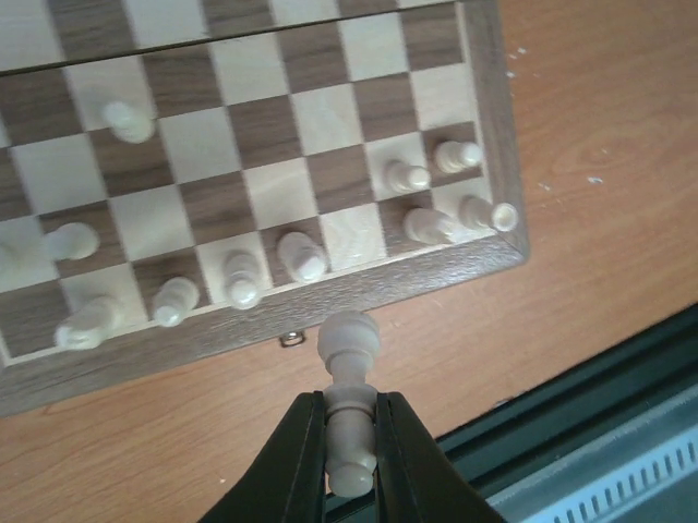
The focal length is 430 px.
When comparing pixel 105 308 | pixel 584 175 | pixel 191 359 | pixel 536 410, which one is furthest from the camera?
pixel 536 410

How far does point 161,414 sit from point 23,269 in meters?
0.103

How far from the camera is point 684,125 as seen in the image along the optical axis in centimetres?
28.4

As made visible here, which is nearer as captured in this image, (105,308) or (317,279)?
(105,308)

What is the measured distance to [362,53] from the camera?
20.6cm

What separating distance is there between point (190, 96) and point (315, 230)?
0.276ft

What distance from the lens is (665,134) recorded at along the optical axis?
0.281 m

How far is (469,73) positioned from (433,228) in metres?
0.090

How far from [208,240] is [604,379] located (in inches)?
11.23

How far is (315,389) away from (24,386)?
0.145m

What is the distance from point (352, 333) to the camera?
4.19 inches

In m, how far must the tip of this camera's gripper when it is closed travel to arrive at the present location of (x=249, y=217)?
0.134

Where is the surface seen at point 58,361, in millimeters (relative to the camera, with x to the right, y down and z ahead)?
(-134, 46, 197)

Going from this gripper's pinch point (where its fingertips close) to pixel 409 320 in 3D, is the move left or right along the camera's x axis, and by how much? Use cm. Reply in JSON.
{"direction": "right", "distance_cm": 3.8}

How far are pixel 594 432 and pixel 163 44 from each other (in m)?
0.362

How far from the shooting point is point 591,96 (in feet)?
0.870

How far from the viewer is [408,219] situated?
21.9cm

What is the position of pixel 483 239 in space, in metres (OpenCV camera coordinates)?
(0.076, -0.013, 0.236)

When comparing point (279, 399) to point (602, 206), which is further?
point (602, 206)

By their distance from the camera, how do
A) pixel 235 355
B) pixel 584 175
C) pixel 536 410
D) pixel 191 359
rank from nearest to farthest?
pixel 191 359
pixel 235 355
pixel 584 175
pixel 536 410

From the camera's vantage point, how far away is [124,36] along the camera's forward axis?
0.183 m

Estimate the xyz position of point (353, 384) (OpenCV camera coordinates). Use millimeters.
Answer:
(2, 26, 91)

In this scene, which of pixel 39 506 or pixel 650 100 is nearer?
pixel 39 506

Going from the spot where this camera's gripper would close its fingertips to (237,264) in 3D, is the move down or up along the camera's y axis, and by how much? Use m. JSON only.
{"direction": "up", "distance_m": 0.034}

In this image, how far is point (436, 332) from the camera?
0.872ft

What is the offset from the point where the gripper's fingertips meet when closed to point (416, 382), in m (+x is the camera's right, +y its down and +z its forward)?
(0.043, 0.041, 0.173)

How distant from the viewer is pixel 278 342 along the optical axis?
244mm
